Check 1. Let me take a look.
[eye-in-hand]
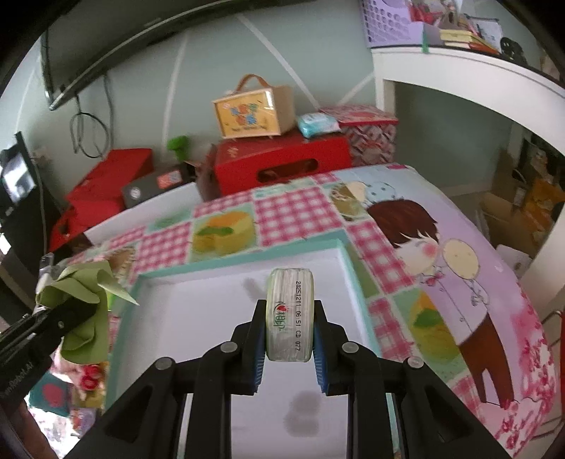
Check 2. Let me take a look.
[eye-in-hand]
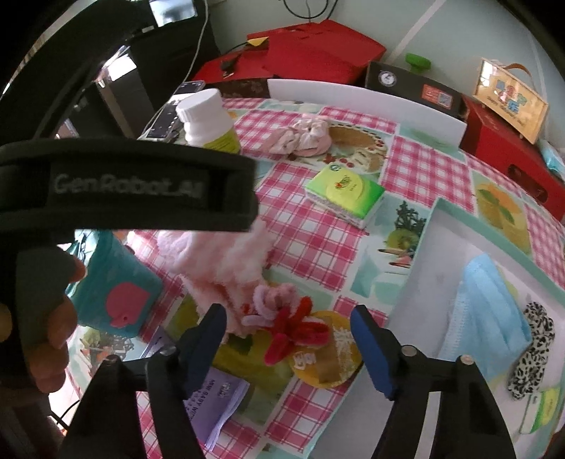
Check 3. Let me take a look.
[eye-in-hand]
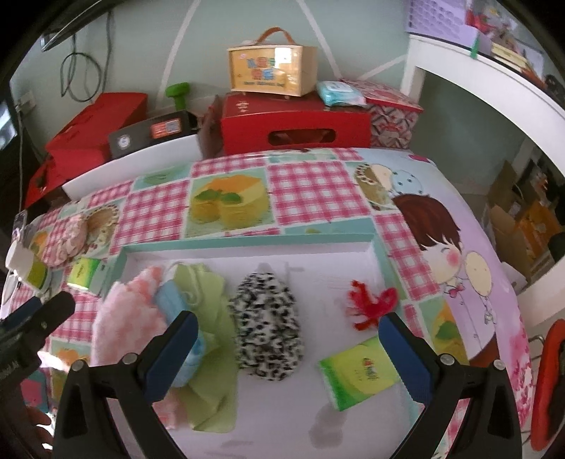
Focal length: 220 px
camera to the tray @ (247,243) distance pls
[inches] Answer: around 8.5 inches
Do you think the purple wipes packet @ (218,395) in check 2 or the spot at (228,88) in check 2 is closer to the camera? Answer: the purple wipes packet @ (218,395) in check 2
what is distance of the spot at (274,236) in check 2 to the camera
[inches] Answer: around 7.6 inches
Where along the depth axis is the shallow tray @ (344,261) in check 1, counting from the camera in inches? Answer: around 9.6 inches
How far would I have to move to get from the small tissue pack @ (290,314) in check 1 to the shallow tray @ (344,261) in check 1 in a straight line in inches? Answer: around 6.2 inches
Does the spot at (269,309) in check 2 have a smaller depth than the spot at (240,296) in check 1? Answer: yes
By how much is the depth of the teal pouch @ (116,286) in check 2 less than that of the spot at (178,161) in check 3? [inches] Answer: 9.3 inches
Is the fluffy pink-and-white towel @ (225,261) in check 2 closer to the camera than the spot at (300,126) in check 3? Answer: yes
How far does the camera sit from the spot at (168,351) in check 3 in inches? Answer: around 2.9 inches
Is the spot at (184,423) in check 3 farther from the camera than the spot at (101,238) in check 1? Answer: no
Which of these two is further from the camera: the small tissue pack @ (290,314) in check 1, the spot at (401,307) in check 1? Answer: the spot at (401,307) in check 1
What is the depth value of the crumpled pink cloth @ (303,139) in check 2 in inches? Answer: around 8.9 inches
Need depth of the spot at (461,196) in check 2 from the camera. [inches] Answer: around 7.6 inches
